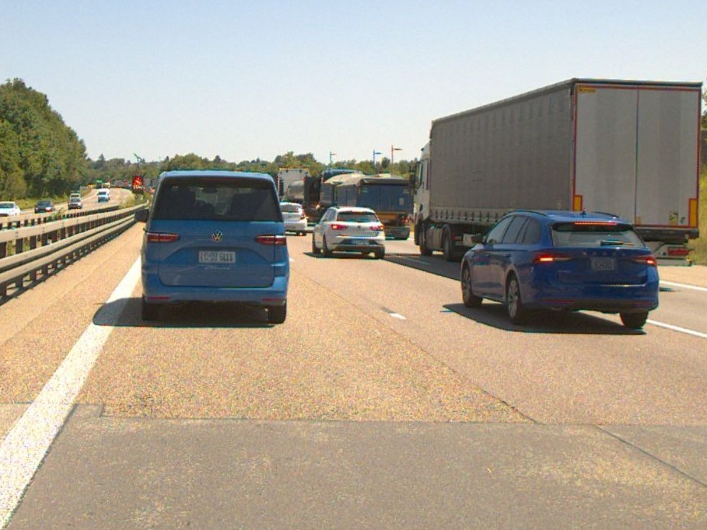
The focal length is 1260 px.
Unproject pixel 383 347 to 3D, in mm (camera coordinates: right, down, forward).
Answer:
(319, 843, 13689)

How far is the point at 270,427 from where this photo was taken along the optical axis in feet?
28.6

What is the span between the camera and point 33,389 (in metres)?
9.91

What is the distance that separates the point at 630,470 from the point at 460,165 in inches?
1080

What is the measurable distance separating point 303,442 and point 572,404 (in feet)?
9.16

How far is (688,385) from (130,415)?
16.9 ft

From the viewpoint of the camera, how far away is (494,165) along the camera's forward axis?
3127 centimetres

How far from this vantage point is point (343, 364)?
40.1 feet

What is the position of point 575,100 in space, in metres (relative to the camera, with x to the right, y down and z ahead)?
(4.31, -3.09, 25.09)

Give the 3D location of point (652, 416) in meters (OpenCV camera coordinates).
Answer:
(2.19, 1.06, 9.68)

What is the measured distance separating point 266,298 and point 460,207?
65.4 ft

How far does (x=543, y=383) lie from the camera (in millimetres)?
11215

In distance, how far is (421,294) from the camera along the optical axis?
2186 centimetres

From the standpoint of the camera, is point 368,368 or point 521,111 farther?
point 521,111

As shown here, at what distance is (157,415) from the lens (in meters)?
8.97

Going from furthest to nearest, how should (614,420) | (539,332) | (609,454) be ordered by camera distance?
(539,332) > (614,420) > (609,454)

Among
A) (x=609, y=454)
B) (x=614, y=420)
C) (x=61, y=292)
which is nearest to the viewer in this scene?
(x=609, y=454)

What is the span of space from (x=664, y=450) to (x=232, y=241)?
772 centimetres

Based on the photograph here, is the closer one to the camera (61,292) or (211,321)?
(211,321)

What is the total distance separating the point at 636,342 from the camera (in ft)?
49.3

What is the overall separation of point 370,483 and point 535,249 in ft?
31.9

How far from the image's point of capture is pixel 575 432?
8869mm

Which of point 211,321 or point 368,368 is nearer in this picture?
point 368,368
